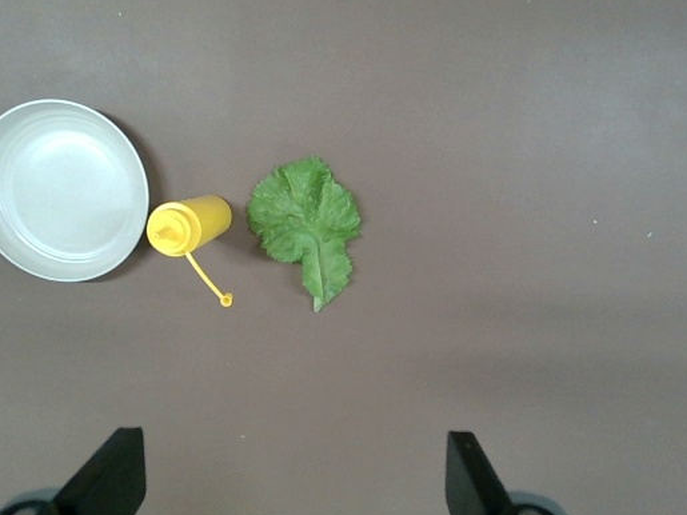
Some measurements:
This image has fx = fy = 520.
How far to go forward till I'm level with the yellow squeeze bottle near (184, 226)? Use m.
roughly 0.280 meters
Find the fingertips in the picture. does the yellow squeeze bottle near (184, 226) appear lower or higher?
higher
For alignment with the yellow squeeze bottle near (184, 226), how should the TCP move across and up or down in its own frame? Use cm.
left 11.3 centimeters, then up 5.3 centimeters
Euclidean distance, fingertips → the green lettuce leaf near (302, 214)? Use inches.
roughly 16.5 inches
